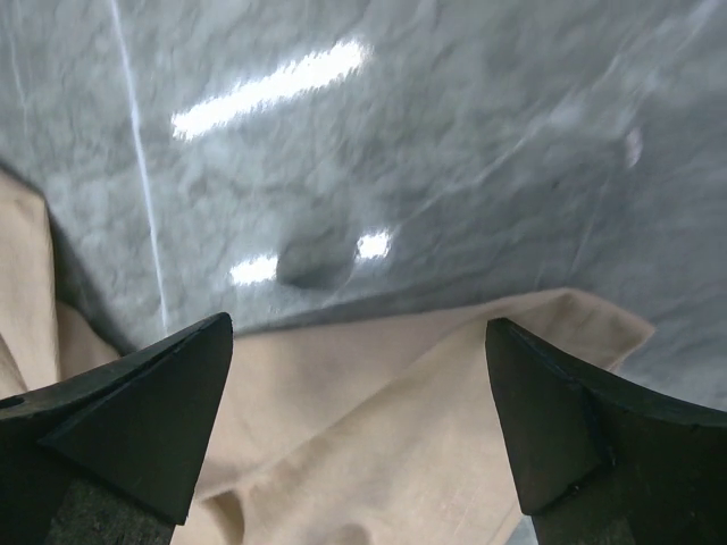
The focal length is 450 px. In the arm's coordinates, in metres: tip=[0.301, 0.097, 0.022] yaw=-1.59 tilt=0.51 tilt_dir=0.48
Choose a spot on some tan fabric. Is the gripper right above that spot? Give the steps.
Tan fabric: at (357, 436)
Going straight down, the gripper lands at: (366, 308)
Error right in the picture ~ -0.004 m
Error up in the picture ~ -0.058 m
Picture right, in the arm's axes = (cos(yaw), sin(yaw)) = (cos(-1.59), sin(-1.59)) = (-0.019, -1.000)
Picture up, in the arm's axes = (-sin(yaw), cos(yaw)) = (1.000, -0.019)
Move = error right * picture right + error up * picture up = -0.004 * (-0.019, -1.000) + (-0.058) * (1.000, -0.019) = (-0.058, 0.005) m
Goal = tip + move = (0.301, 0.097) + (-0.058, 0.005) = (0.243, 0.102) m
Distance to move = sqrt((-0.058)**2 + 0.005**2) = 0.058 m
Lined up (within 0.02 m)? 0.058 >= 0.02, so no
